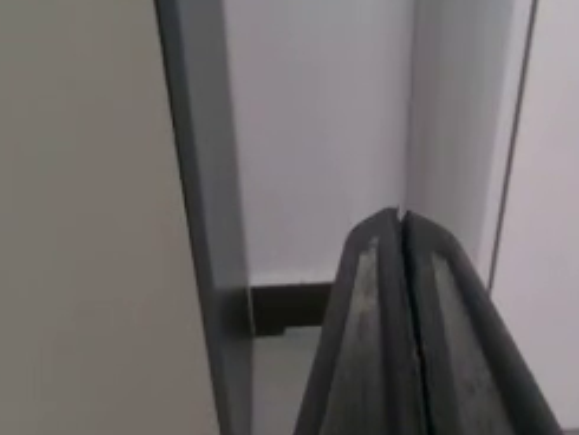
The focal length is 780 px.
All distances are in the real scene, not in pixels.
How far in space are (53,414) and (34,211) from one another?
0.176 m

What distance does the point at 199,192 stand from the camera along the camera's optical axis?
456 millimetres

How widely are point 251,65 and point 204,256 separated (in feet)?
0.891

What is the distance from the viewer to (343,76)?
0.706 m

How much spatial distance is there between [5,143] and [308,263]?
432mm

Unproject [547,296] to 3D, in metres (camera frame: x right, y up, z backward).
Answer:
(0.176, -0.054, -0.513)

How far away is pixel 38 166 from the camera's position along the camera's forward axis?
443mm

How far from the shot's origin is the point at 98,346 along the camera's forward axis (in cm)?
52.1

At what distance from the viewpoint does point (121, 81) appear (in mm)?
417

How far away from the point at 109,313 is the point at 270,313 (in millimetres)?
362

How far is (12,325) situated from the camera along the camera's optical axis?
1.663 ft

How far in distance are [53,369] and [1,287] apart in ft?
0.251

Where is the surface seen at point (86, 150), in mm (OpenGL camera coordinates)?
(-112, 36, -438)

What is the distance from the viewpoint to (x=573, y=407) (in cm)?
57.8

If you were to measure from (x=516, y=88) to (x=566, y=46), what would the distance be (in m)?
0.034

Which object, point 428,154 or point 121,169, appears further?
point 428,154

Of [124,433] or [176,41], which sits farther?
[124,433]

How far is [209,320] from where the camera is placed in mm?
512

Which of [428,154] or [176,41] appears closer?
[176,41]

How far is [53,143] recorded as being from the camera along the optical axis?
1.428 feet

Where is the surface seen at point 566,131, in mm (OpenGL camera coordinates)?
(160, 49, -440)
